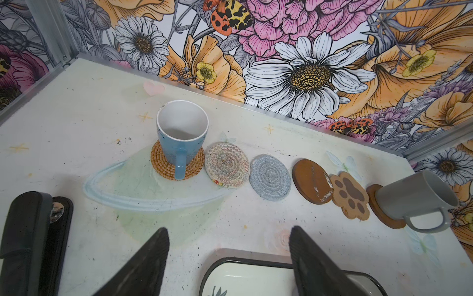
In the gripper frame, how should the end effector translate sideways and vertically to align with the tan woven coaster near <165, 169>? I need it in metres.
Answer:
Left by 0.124 metres; down by 0.101 metres
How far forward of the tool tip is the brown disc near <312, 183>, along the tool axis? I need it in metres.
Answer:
Roughly 0.261 metres
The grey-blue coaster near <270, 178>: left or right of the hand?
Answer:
Right
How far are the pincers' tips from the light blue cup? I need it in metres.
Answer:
Roughly 0.247 metres
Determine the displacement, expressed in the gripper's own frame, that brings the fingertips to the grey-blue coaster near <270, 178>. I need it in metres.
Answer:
Right by 0.096 metres; down by 0.154 metres; forward by 0.248 metres
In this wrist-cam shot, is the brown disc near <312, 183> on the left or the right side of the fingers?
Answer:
Right
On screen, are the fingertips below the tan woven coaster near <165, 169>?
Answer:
Yes
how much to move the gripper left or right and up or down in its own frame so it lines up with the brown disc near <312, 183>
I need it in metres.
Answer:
Right by 0.208 metres; down by 0.181 metres
